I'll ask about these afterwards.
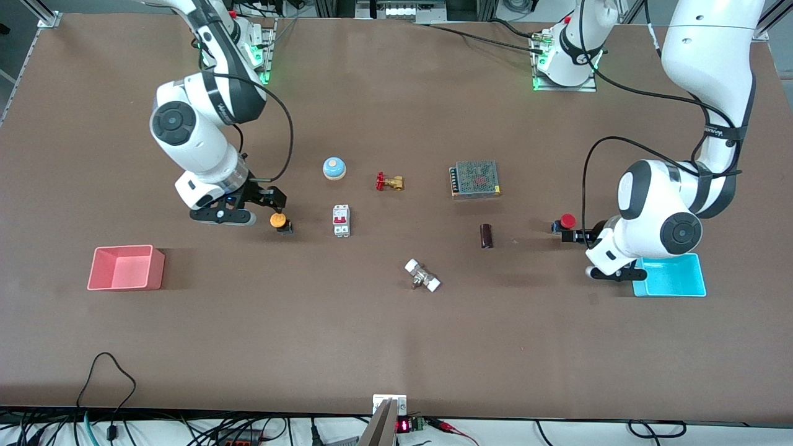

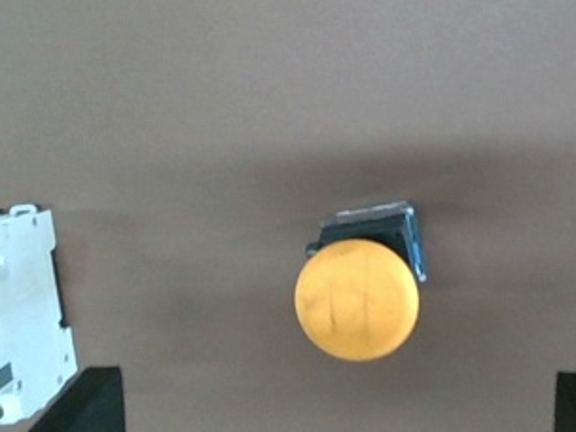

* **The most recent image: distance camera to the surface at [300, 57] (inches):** 11.8
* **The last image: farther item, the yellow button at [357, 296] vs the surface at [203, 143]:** surface at [203, 143]
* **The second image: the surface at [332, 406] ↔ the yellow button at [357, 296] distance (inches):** 4.3
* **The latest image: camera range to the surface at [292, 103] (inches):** 12.0
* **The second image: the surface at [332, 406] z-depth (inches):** 13.0
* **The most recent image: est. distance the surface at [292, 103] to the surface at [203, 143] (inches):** 1.6
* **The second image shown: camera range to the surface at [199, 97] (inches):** 12.3
